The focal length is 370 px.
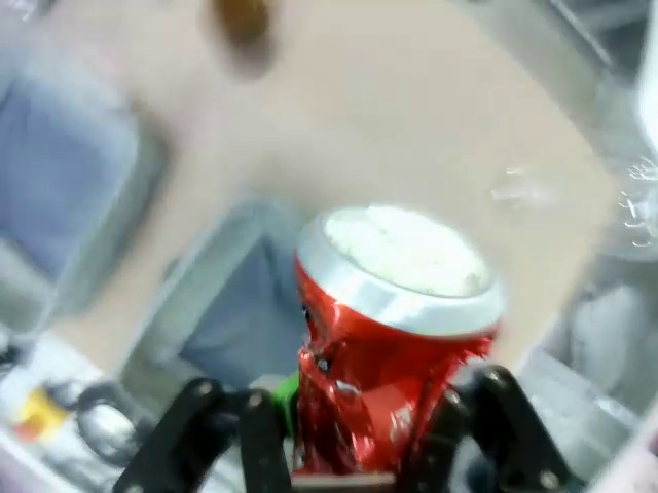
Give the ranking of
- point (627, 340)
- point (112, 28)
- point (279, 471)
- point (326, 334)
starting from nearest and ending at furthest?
1. point (279, 471)
2. point (326, 334)
3. point (112, 28)
4. point (627, 340)

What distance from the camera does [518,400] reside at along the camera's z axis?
0.318 ft

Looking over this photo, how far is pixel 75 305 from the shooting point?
0.268 m

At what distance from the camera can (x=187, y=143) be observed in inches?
12.96

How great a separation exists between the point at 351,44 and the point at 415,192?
16.5cm

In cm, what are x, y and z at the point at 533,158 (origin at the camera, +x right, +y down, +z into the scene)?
(23.7, -11.0, 38.1)

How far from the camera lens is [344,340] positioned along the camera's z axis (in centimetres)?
10.1

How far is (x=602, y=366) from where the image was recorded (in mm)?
1361

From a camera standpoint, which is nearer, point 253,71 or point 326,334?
point 326,334

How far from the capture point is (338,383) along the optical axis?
0.329 feet

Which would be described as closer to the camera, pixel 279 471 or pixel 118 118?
pixel 279 471

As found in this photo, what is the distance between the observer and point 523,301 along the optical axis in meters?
0.411

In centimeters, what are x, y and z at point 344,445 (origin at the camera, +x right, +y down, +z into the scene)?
(0.4, 5.5, 9.7)

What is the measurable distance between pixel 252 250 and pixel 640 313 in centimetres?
202.1

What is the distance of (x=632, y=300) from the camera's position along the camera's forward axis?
1.388 metres

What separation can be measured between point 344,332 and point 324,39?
0.327m

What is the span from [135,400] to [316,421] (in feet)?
0.821

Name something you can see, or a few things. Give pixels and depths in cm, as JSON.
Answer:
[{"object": "red can", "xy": [391, 339], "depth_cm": 10.0}]
